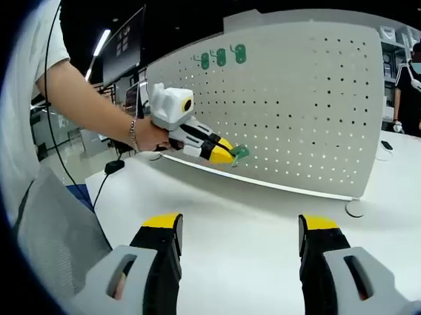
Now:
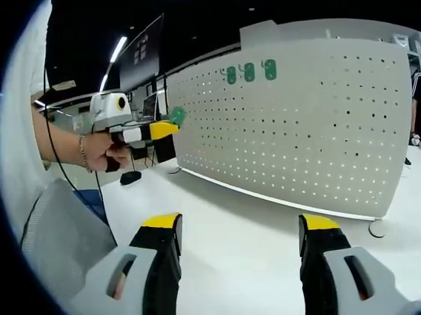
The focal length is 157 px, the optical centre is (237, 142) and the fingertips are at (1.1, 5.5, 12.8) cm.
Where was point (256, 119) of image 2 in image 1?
[236, 101]
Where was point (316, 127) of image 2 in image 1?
[296, 107]
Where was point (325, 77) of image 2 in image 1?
[306, 57]
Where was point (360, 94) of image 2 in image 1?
[339, 74]
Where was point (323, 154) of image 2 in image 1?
[303, 133]
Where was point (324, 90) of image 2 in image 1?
[304, 70]
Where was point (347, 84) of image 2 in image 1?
[327, 64]
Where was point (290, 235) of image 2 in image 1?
[272, 216]
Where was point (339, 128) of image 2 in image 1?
[319, 107]
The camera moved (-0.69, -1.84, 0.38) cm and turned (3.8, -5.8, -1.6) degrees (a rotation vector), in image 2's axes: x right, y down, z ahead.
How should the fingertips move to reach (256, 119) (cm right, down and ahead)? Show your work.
Match in image 1: (236, 101)
Lens distortion: small
With the camera's turn undone = (236, 101) rotated by (-3.8, 5.8, 1.6) degrees = (253, 112)
Disparity in y = 112 - 119 = -7 px, too small to triangulate
Estimated depth ≈ 35.1 cm
Right of the camera ≈ 4.1 cm
Down from the camera ≈ -5.2 cm
Offset = (right, down, depth) - fingertips = (4.1, -5.2, 35.1) - (1.1, 5.5, 12.8) = (3.0, -10.7, 22.3) cm
Between the fingers? no
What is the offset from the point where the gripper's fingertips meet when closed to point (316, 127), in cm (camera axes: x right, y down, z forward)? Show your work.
Match in image 1: (296, 107)
Lens distortion: small
With the camera's turn undone = (296, 107) rotated by (-3.8, 5.8, 1.6) degrees = (315, 118)
Disparity in y = 118 - 127 = -9 px, too small to triangulate
Estimated depth ≈ 27.6 cm
Right of the camera ≈ 15.1 cm
Down from the camera ≈ -2.9 cm
Offset = (right, down, depth) - fingertips = (15.1, -2.9, 27.6) - (1.1, 5.5, 12.8) = (14.0, -8.4, 14.8) cm
Between the fingers? no
